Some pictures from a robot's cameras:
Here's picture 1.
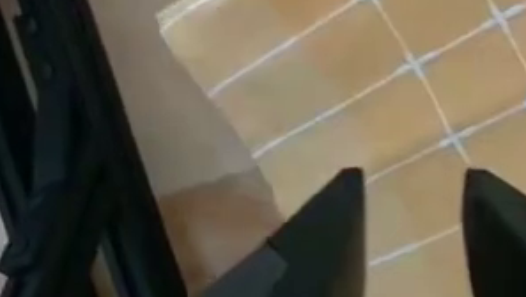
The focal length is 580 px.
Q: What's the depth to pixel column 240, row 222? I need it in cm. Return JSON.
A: {"value_cm": 25.9}
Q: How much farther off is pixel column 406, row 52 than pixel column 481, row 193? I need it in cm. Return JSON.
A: {"value_cm": 11.6}
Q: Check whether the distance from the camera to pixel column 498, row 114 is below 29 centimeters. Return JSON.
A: {"value": true}
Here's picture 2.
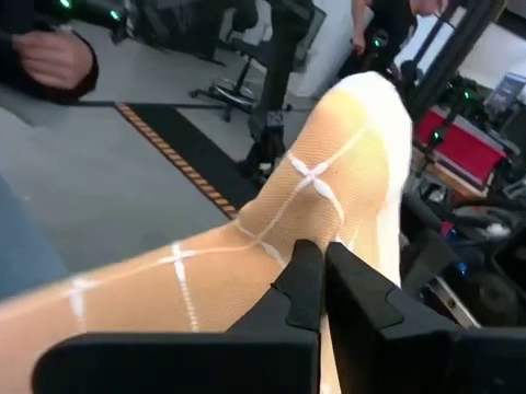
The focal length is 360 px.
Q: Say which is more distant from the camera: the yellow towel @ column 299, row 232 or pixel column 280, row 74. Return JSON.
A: {"value": "pixel column 280, row 74"}
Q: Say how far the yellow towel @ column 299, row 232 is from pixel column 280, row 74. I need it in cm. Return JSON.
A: {"value_cm": 70.1}
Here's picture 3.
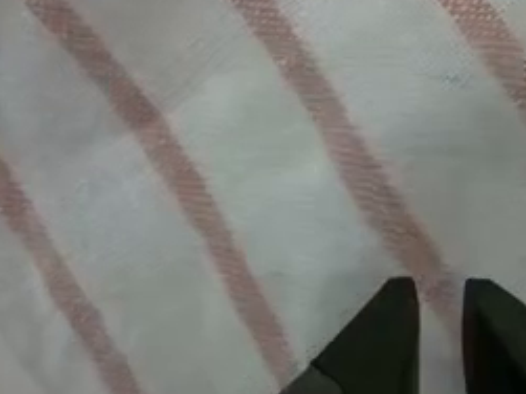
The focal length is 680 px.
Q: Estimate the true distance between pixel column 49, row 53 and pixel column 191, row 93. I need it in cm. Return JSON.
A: {"value_cm": 3.4}
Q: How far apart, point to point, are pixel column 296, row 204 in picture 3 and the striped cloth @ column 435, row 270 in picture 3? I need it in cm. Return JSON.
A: {"value_cm": 2.9}
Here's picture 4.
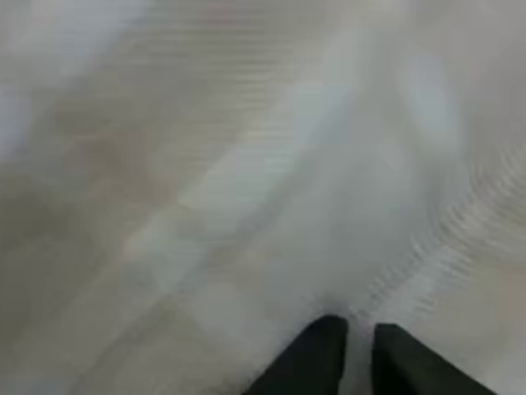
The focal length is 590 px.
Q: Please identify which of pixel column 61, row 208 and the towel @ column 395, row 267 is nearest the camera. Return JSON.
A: {"value": "pixel column 61, row 208"}
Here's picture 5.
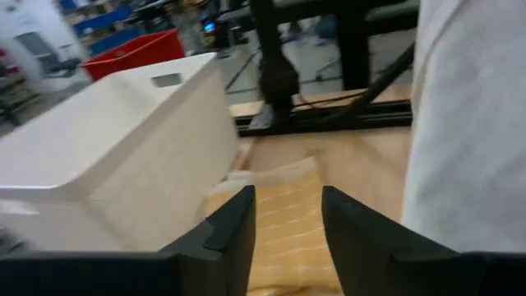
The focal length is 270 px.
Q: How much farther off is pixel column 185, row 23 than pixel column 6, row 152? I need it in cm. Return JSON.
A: {"value_cm": 375.3}
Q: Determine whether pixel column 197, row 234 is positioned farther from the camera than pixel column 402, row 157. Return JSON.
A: {"value": false}
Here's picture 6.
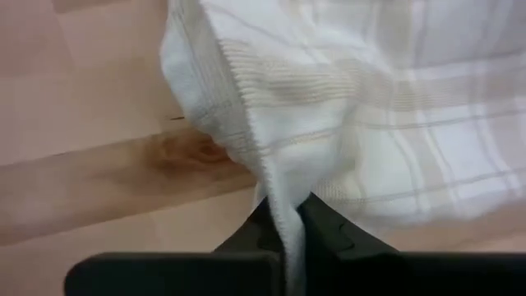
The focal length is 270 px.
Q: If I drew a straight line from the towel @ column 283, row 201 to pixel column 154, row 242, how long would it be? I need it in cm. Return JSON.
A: {"value_cm": 11.8}
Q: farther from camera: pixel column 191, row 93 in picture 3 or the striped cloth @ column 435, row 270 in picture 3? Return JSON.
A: {"value": "pixel column 191, row 93 in picture 3"}
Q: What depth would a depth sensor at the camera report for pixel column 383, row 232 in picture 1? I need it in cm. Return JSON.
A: {"value_cm": 22.5}
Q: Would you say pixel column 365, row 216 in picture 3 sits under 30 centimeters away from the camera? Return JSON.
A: {"value": true}
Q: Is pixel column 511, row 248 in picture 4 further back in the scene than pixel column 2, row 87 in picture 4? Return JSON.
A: {"value": true}
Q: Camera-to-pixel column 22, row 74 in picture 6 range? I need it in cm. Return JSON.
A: {"value_cm": 14.2}
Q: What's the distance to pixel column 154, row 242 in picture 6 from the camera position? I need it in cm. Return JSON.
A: {"value_cm": 16.7}
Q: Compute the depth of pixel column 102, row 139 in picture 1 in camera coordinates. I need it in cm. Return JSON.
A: {"value_cm": 26.2}
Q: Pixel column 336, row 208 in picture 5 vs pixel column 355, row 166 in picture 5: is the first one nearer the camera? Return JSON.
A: {"value": true}
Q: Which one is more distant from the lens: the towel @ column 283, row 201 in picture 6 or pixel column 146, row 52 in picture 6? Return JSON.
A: {"value": "pixel column 146, row 52 in picture 6"}
